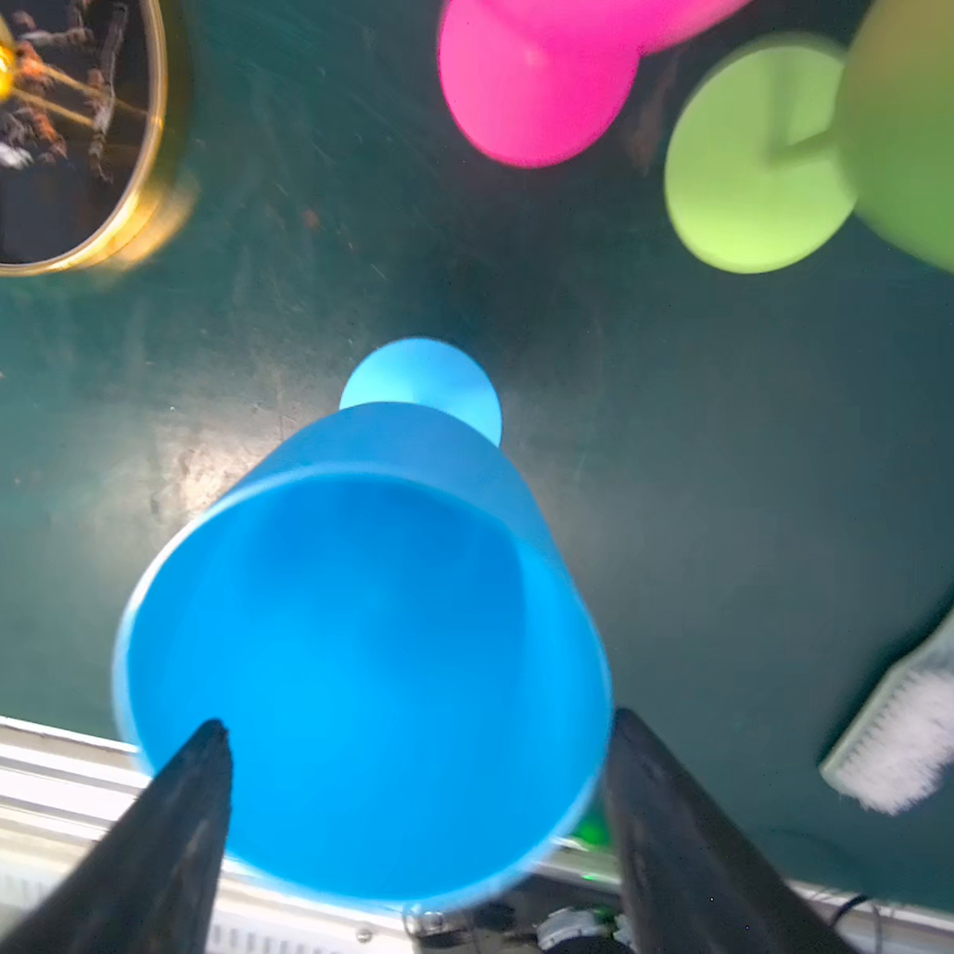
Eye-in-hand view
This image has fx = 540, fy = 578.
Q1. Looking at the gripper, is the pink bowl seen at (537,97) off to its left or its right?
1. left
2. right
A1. 2. right

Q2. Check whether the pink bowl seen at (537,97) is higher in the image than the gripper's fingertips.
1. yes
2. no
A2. 1. yes

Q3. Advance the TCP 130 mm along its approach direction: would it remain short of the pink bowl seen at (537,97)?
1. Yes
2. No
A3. 1. Yes

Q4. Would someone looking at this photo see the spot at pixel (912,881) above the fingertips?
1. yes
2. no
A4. 2. no

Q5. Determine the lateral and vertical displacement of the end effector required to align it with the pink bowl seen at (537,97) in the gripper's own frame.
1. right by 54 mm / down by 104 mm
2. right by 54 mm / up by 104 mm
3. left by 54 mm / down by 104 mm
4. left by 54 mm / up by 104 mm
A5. 2. right by 54 mm / up by 104 mm

